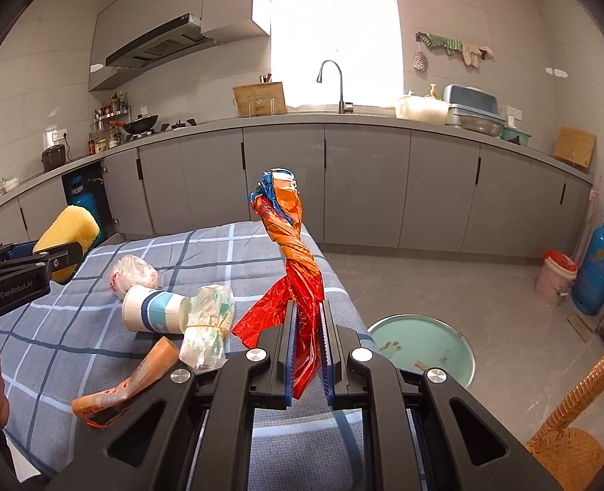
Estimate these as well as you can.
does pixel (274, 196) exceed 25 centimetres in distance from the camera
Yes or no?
No.

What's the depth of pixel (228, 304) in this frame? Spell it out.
Thirty-two centimetres.

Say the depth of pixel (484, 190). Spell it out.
One hundred four centimetres.

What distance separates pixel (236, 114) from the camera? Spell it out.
One hundred sixty-two centimetres.

